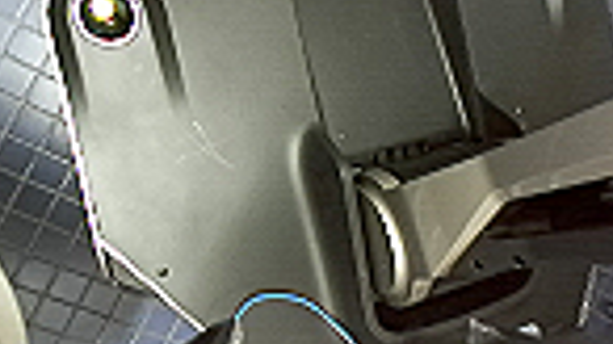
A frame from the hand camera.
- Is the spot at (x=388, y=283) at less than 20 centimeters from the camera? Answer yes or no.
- No.
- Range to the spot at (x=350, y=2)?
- 45.4 centimeters.
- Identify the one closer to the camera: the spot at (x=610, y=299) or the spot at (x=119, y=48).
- The spot at (x=119, y=48).
